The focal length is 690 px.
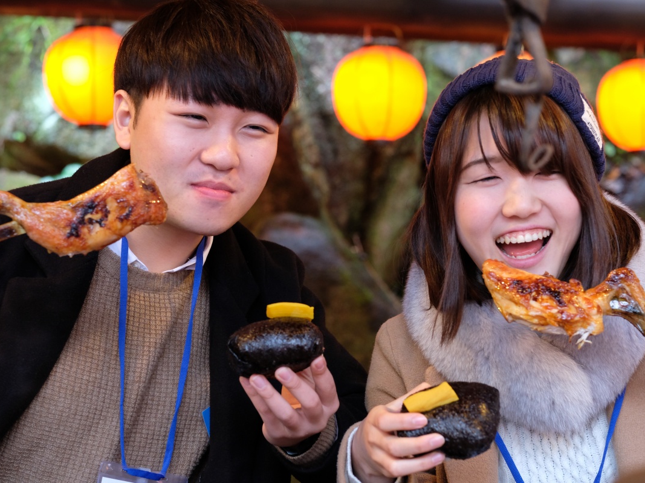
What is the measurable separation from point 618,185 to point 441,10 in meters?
5.40

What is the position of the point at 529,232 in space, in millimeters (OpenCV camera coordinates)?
(718, -32, 2370)

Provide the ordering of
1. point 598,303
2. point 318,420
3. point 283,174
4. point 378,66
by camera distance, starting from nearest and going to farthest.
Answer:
point 598,303 < point 318,420 < point 378,66 < point 283,174

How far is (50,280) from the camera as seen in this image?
2.55 metres

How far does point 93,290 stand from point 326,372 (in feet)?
3.30

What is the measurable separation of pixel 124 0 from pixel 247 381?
14.0 feet

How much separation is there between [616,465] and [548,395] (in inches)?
13.1

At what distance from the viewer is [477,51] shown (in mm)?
9681

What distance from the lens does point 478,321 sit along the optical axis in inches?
101

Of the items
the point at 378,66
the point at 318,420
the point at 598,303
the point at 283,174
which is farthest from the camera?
the point at 283,174

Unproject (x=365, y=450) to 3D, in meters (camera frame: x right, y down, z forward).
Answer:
(0.14, 0.67, 2.20)

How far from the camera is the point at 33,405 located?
98.6 inches

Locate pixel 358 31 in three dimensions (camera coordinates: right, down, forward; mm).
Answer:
(305, -1802, 5865)

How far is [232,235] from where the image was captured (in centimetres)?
305

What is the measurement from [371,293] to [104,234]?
628 cm

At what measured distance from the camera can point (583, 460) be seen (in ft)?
7.84

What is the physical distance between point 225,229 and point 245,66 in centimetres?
60

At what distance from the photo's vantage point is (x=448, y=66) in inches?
380

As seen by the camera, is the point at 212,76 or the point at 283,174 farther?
the point at 283,174

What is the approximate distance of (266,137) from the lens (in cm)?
256

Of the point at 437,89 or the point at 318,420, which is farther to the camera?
the point at 437,89

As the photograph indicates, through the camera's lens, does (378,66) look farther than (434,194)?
Yes

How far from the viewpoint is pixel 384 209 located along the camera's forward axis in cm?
972
